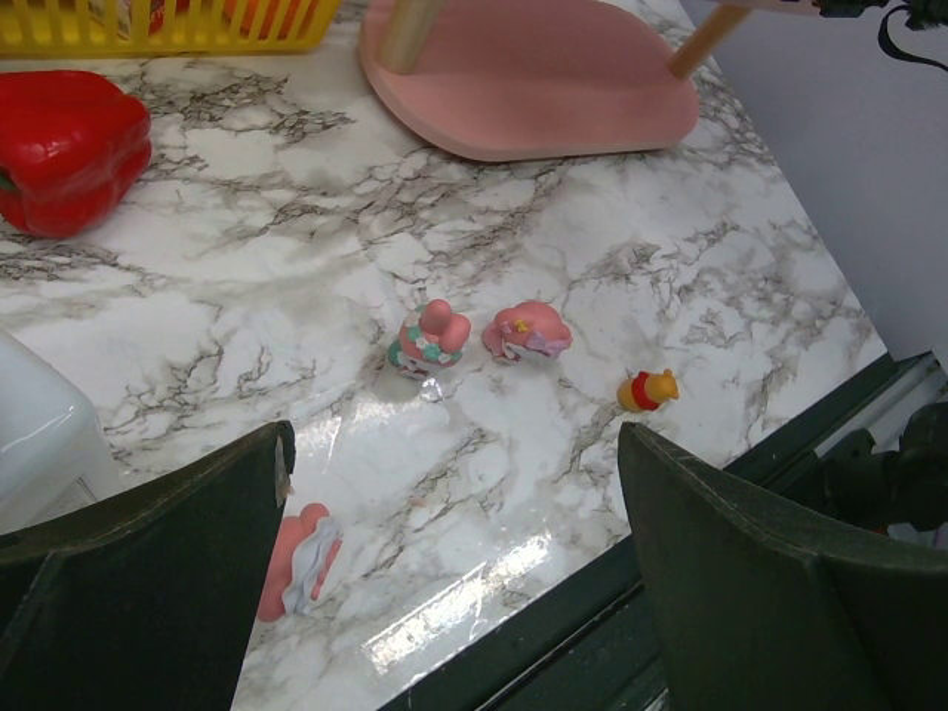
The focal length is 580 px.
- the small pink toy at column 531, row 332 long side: 0.06 metres.
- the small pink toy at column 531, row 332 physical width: 0.04 metres.
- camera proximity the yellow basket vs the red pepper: The red pepper.
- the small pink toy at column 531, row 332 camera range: 0.39 metres.
